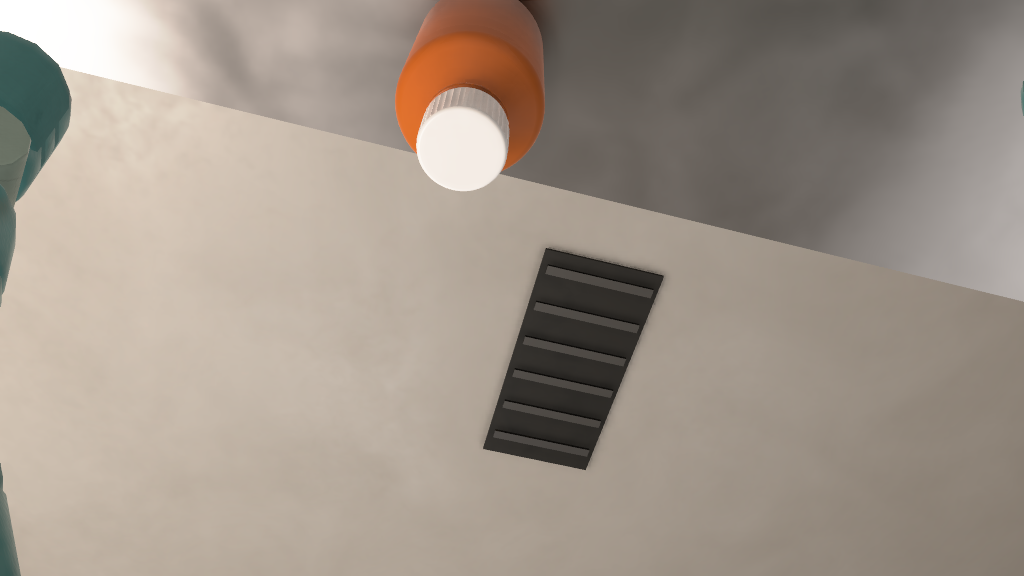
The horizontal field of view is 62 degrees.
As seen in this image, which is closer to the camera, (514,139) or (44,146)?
(44,146)

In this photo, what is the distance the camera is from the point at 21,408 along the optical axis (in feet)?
5.17

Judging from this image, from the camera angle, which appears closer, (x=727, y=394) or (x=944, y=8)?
(x=944, y=8)

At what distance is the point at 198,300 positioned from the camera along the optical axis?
1.45m

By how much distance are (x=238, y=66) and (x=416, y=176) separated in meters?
1.02

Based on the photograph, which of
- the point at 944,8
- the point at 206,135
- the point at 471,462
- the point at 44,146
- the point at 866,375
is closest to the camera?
the point at 44,146

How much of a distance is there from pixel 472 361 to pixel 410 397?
0.14 m

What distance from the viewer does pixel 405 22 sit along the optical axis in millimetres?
298

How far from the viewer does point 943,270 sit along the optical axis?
34.5 centimetres

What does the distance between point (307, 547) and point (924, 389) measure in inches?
48.36

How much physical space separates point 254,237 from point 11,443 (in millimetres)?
699

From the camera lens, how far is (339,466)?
5.365ft

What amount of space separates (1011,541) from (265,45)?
186.5 cm

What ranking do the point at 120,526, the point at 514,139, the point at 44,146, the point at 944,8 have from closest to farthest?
the point at 44,146 → the point at 514,139 → the point at 944,8 → the point at 120,526

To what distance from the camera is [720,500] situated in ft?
5.45

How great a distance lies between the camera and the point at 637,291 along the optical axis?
1398 mm

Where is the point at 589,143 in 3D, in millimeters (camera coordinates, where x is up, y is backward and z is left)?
(54, -320, -29)

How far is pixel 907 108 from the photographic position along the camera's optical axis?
0.31 m

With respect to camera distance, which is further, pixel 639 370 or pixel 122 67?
pixel 639 370

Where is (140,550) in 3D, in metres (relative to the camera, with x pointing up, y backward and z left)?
(-0.545, -1.769, 0.771)

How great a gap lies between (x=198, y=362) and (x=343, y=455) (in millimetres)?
319

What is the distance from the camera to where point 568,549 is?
1740 millimetres

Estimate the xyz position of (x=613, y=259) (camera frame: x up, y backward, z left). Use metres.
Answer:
(0.046, -1.387, -0.165)
